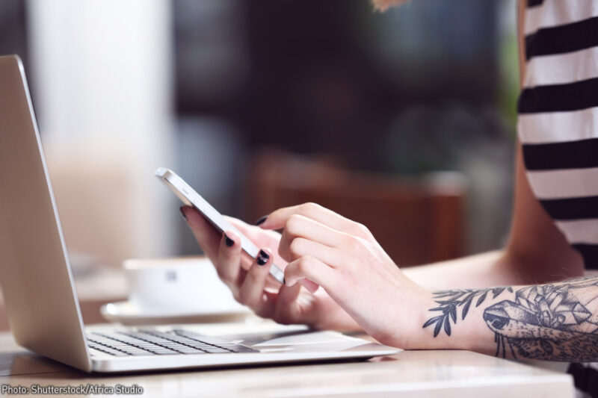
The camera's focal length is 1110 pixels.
Q: Give me a length estimate for the white saucer at pixel (165, 317). In mm, please. Leave out the unit.
A: 142
Q: How long would the white smartphone at pixel (211, 213) be if I held it up to a ruler, in mm? Leave out the unit.
A: 127
Q: I'd like the real length of the white coffee cup, please. In mm, please. Leave out the unit.
A: 117
